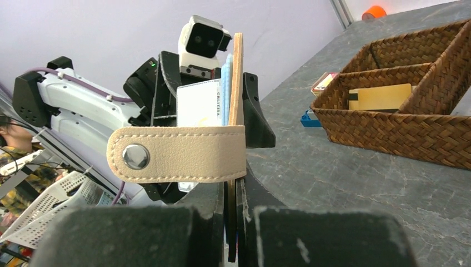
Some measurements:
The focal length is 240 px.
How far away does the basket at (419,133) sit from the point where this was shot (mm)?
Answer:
268 mm.
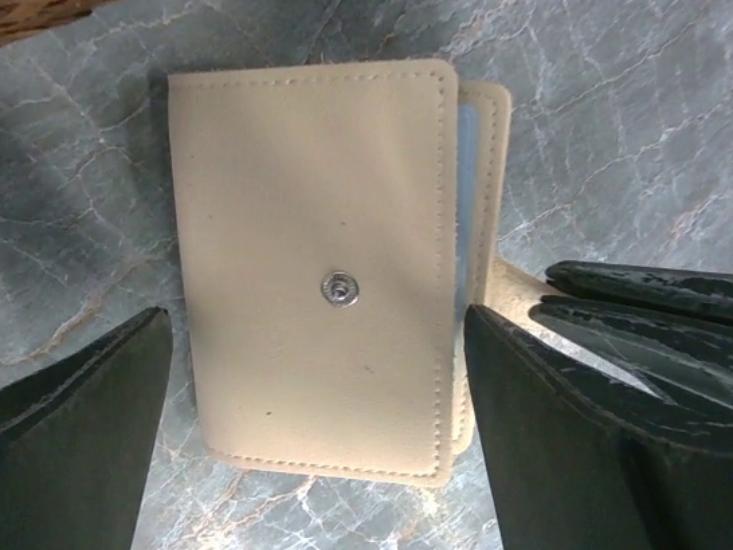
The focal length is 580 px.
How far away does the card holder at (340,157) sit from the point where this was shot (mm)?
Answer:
127 mm.
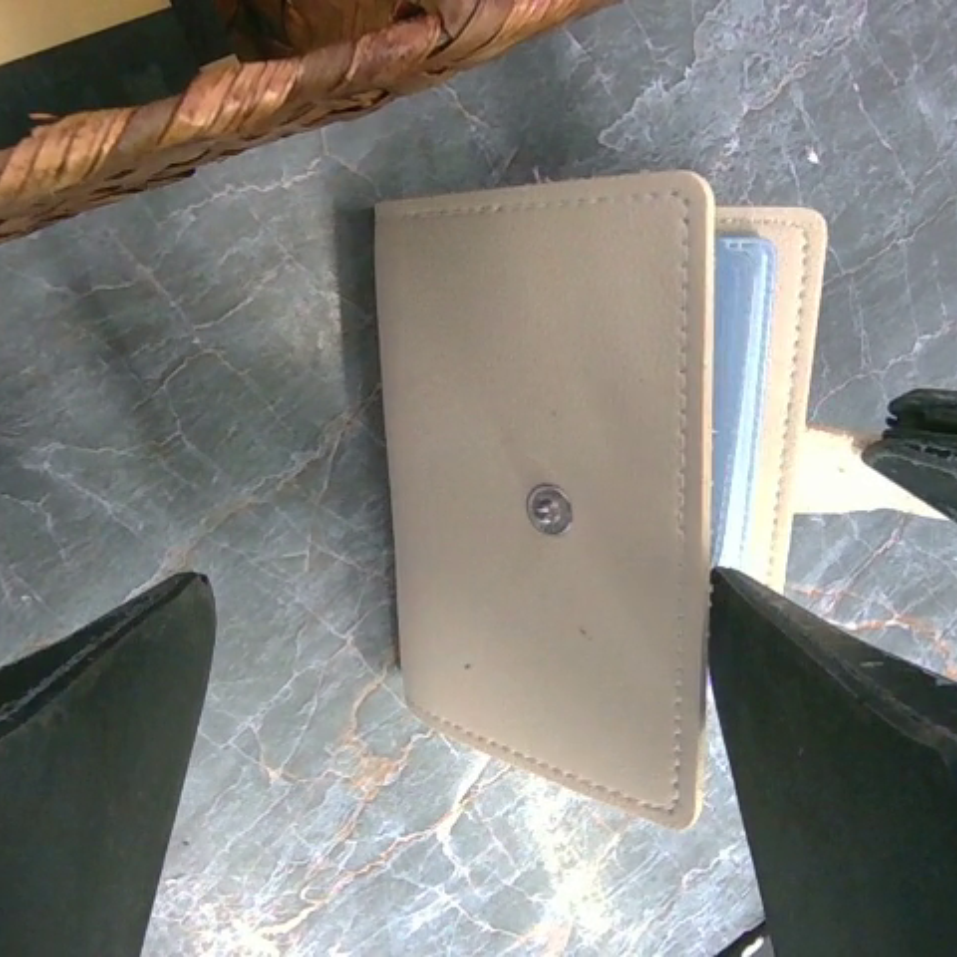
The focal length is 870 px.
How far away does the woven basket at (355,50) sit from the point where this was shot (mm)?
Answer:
84 mm.
